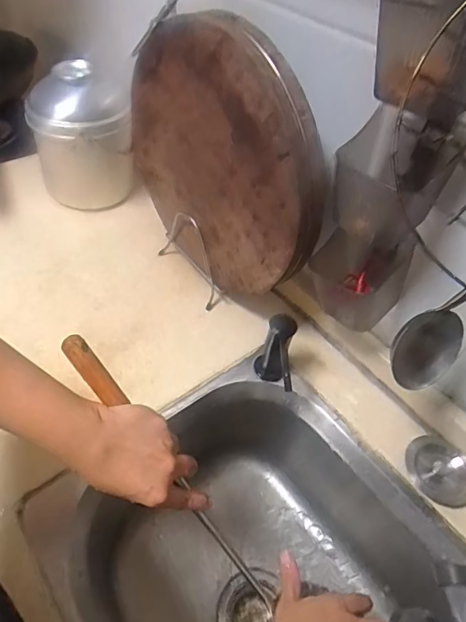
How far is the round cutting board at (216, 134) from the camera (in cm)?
61.1
